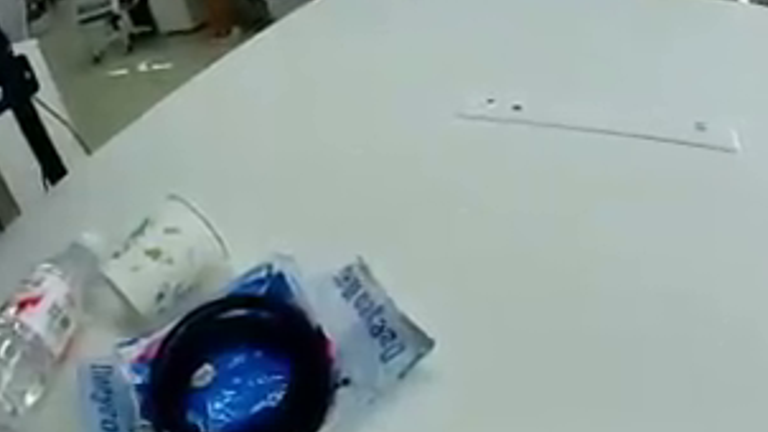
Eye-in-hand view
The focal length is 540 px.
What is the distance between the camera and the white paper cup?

37 centimetres.

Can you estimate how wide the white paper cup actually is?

8 centimetres.

